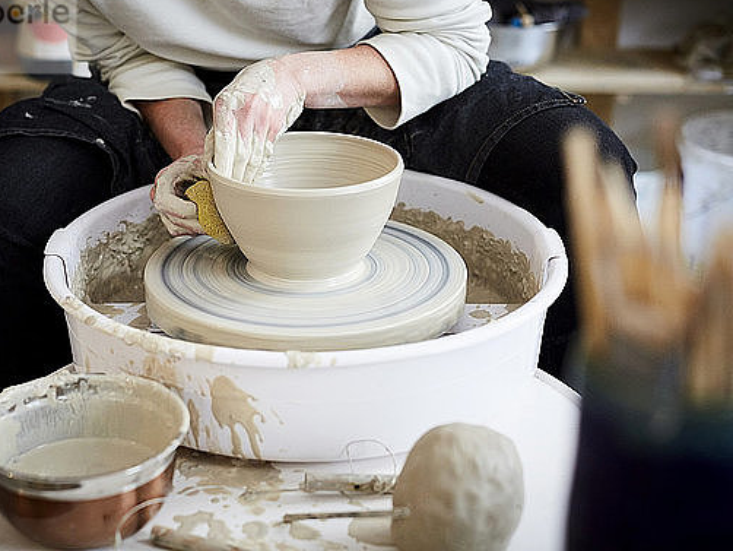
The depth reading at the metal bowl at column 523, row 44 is 9.6 ft.
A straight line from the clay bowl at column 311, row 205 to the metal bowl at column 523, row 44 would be 5.5 ft long.
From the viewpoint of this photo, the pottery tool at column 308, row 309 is 4.5 ft away.
